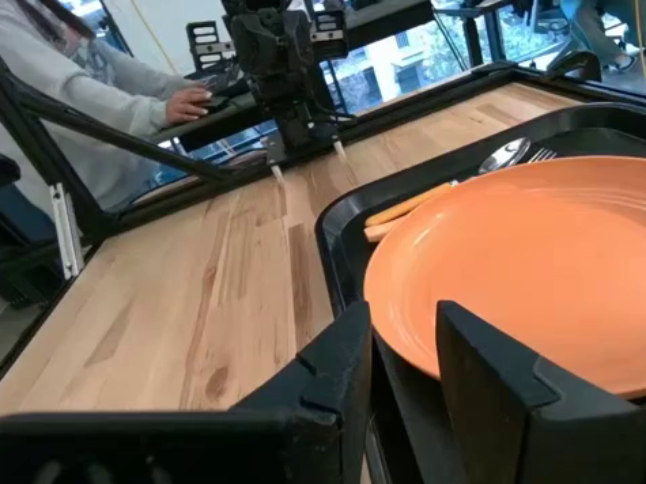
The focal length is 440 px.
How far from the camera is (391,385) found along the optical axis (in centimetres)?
27.5

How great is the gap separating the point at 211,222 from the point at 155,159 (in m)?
0.162

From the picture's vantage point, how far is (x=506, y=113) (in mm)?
597

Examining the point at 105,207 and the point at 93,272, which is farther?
the point at 105,207

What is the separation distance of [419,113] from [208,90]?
1.939ft

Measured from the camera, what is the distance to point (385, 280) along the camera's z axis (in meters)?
0.322

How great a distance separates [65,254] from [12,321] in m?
2.569

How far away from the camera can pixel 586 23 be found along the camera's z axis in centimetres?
277.1

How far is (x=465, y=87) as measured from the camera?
718 mm

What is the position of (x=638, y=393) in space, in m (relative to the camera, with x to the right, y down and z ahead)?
(0.138, 0.066, 0.178)

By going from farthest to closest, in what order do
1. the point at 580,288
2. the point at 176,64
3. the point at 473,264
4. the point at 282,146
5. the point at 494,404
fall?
1. the point at 176,64
2. the point at 282,146
3. the point at 473,264
4. the point at 580,288
5. the point at 494,404

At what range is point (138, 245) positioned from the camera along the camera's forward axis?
0.687 meters

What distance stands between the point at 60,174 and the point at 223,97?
0.473 m

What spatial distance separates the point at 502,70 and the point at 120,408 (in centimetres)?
72.6

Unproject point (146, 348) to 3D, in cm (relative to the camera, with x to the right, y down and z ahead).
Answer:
(-16.4, 10.0, 43.0)

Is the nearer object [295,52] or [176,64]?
[295,52]

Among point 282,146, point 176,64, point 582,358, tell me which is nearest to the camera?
point 582,358

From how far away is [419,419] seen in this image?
249 millimetres

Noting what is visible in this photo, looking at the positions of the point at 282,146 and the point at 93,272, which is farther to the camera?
the point at 282,146

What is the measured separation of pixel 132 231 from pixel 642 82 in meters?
3.074

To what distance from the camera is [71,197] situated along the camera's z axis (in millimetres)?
734

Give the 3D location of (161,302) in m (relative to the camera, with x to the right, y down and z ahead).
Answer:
(-0.174, 0.066, 0.499)

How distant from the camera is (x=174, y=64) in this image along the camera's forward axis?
312.4 centimetres
